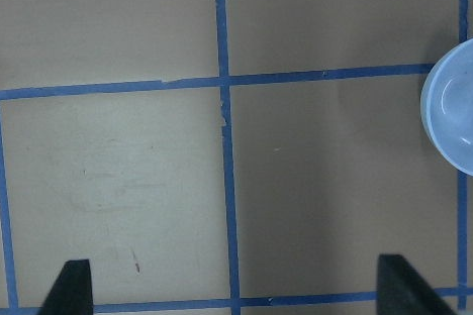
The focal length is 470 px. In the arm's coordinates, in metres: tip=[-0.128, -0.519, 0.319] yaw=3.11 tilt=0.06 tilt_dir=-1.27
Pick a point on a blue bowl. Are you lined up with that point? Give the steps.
Blue bowl: pixel (469, 88)
Spot straight below the gripper: (215, 136)
Error right in the image ≈ 0.256 m
Error up in the image ≈ 0.045 m
Image right, in the arm's axes = (cos(yaw), sin(yaw)) = (cos(3.11), sin(3.11)) = (-1.000, 0.032)
Image up, in the arm's axes = (-sin(yaw), cos(yaw)) = (-0.032, -1.000)
Move = error right × image right + error up × image up = 0.256 × (-1.000, 0.032) + 0.045 × (-0.032, -1.000) = (-0.257, -0.037) m
Target = tip + move = (-0.128, -0.519) + (-0.257, -0.037) = (-0.385, -0.556) m
Distance to move = √((-0.257)² + (-0.037)²) = 0.260 m
Lined up (within 0.02 m)? 0.260 ≥ 0.02, so no
